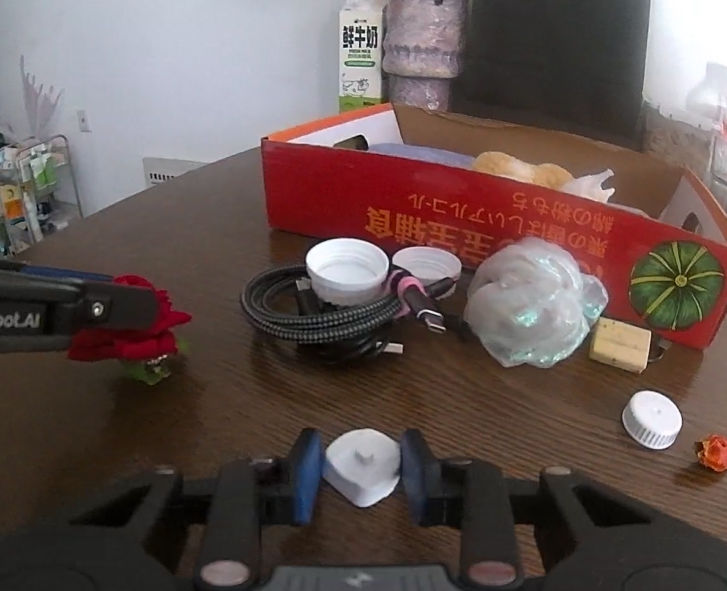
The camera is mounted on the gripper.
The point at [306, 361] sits 22.0 cm from the camera.
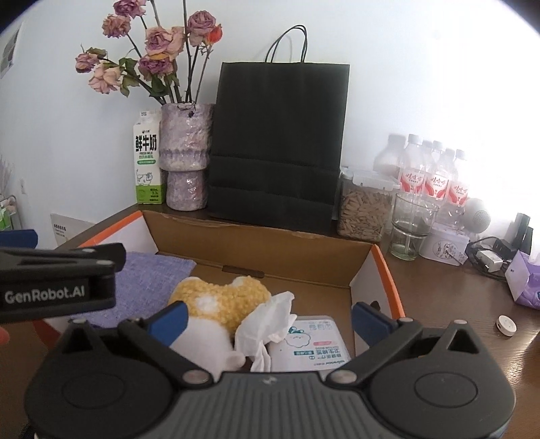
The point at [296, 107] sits 40.5 cm from the camera.
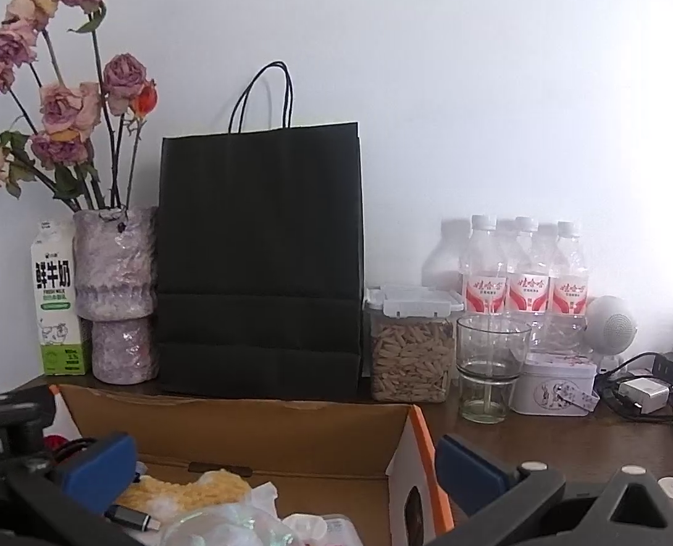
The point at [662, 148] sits 57.0 cm from the camera.
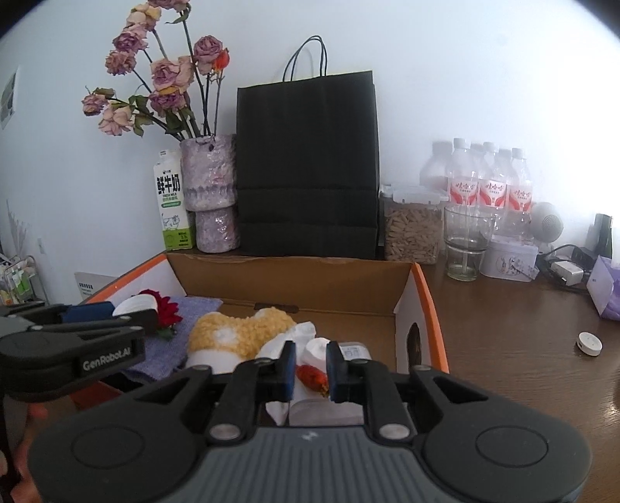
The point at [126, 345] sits 12.8 cm from the camera.
